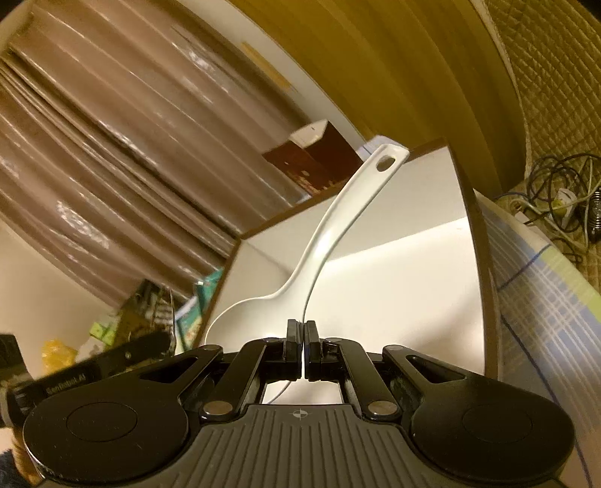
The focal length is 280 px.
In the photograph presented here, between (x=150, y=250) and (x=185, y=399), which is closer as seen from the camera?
(x=185, y=399)

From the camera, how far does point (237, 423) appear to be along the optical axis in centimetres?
5.1

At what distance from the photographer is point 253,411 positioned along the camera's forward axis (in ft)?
0.182

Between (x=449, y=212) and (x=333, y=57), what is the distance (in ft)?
1.384

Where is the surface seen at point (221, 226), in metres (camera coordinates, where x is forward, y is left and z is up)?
(1.521, 0.431, 0.188)

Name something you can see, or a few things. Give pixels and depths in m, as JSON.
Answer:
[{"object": "white spoon", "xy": [323, 240], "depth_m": 0.142}]

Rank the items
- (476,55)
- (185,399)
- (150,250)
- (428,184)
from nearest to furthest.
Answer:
1. (185,399)
2. (428,184)
3. (476,55)
4. (150,250)

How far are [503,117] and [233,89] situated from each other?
1126 mm

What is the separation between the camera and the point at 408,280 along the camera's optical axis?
310mm

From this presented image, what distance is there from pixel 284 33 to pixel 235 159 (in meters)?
0.972

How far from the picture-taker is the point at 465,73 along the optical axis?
1.687 feet

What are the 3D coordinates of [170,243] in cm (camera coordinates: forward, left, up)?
(152.3, 74.6, 9.9)

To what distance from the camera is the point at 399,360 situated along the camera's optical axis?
77 mm

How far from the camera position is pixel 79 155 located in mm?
1108

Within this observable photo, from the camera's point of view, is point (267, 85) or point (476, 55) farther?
point (267, 85)

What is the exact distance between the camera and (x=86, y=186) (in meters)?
1.221

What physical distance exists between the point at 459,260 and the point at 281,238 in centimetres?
25.3

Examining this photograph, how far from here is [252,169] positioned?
1.400 meters
